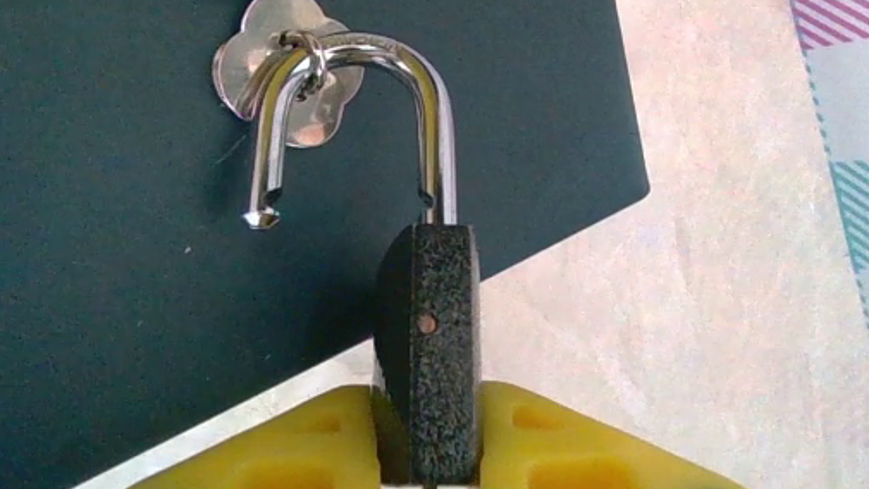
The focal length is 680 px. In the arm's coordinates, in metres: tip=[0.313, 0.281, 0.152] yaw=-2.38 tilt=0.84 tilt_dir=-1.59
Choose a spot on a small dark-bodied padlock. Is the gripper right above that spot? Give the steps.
Small dark-bodied padlock: at (427, 324)
Spot straight below the gripper: (142, 324)
Gap right in the picture ≈ -0.014 m (as if seen from straight overhead; perspective puts the point's pixel right of the landing spot)
Gap up in the picture ≈ 0.016 m
Picture right, in the arm's axes = (cos(yaw), sin(yaw)) = (cos(-2.38), sin(-2.38)) = (-0.724, -0.690)
Picture up, in the arm's axes = (-sin(yaw), cos(yaw)) = (0.690, -0.724)
Move = gap right × picture right + gap up × picture up = -0.014 × (-0.724, -0.690) + 0.016 × (0.690, -0.724) = (0.021, -0.002) m
New position = tip + move = (0.313, 0.281) + (0.021, -0.002) = (0.334, 0.279) m
Length of the move = √(0.021² + (-0.002)²) = 0.021 m
Lined up (within 0.02 m)? 0.021 ≥ 0.02, so no
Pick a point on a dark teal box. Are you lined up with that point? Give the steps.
Dark teal box: at (64, 253)
Spot straight below the gripper: (142, 324)
Gap right in the picture ≈ -0.044 m
Gap up in the picture ≈ 0.024 m
Picture right, in the arm's axes = (cos(yaw), sin(yaw)) = (cos(-2.38), sin(-2.38)) = (-0.724, -0.690)
Picture up, in the arm's axes = (-sin(yaw), cos(yaw)) = (0.690, -0.724)
Move = gap right × picture right + gap up × picture up = -0.044 × (-0.724, -0.690) + 0.024 × (0.690, -0.724) = (0.048, 0.013) m
New position = tip + move = (0.313, 0.281) + (0.048, 0.013) = (0.361, 0.294) m
Length of the move = √(0.048² + 0.013²) = 0.050 m
Lined up (within 0.02 m)? 0.050 ≥ 0.02, so no
